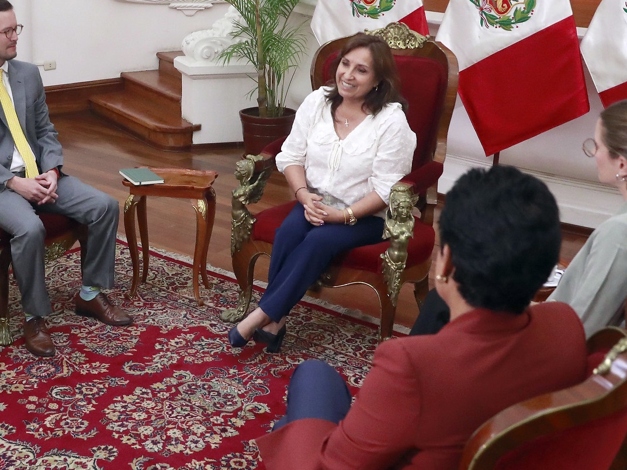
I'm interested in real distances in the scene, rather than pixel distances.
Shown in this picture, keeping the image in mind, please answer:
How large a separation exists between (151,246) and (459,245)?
3255 millimetres

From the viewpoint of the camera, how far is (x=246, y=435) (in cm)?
309

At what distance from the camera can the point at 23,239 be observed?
3.51m

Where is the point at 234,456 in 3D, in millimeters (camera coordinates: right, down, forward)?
(-250, 694, 2973)

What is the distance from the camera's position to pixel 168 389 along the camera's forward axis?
334cm

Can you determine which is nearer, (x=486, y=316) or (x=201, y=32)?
(x=486, y=316)

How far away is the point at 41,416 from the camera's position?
3.12m

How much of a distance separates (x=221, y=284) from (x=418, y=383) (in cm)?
280

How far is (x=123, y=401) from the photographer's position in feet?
10.6

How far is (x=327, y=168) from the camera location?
12.3 feet

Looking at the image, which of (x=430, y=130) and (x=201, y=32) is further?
(x=201, y=32)

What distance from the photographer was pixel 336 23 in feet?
17.2

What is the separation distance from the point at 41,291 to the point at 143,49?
445 cm

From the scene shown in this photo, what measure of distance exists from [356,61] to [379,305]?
1.13 meters

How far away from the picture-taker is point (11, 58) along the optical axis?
3.82 m

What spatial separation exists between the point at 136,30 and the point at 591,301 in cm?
593

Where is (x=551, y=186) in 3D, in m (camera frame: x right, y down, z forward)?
(1.29, -0.27, 5.24)

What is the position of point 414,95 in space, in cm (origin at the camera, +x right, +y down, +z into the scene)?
(43, -60, 404)

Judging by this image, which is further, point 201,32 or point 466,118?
point 201,32

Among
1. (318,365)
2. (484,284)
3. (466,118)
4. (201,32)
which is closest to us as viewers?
(484,284)

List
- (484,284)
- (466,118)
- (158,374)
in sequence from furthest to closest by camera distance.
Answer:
(466,118) → (158,374) → (484,284)

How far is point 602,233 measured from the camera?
93.2 inches

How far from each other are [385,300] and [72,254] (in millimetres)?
1754
